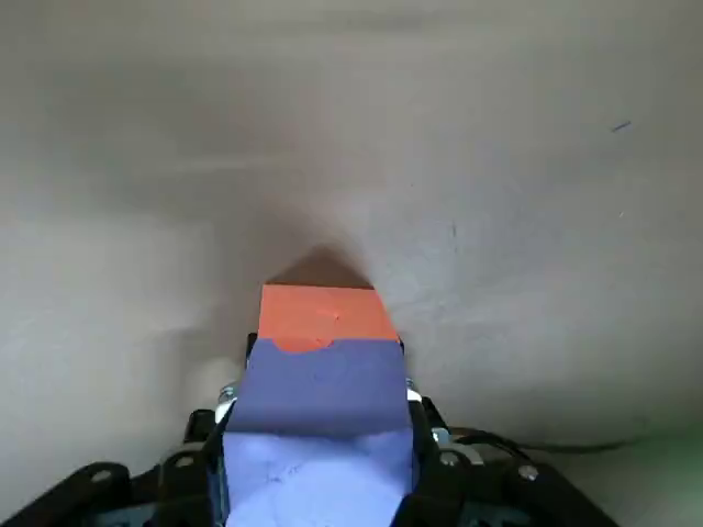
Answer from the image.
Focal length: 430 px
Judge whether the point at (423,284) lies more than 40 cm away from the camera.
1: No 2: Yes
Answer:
1
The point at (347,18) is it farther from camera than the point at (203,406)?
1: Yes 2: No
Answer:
2
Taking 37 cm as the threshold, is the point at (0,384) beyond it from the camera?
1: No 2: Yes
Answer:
1
